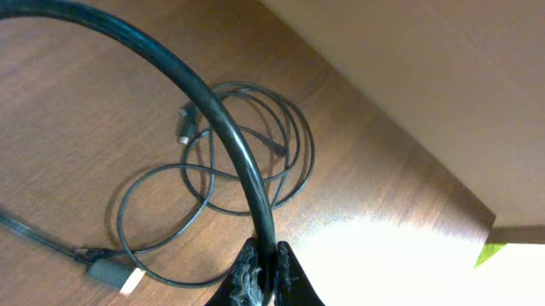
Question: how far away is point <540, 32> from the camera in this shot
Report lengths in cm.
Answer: 31.8

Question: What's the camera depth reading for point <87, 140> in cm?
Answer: 38.9

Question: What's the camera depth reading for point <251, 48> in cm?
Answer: 49.8

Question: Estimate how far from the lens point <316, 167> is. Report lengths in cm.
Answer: 45.5

